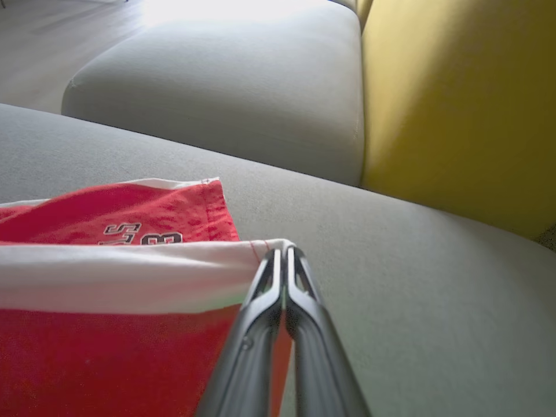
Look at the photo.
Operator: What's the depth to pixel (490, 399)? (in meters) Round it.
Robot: 0.20m
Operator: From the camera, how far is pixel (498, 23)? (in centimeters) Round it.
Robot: 28cm
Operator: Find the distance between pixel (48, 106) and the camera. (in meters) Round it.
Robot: 1.15m
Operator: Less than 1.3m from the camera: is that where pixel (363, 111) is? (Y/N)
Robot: Y
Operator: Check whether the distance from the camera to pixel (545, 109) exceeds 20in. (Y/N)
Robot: N
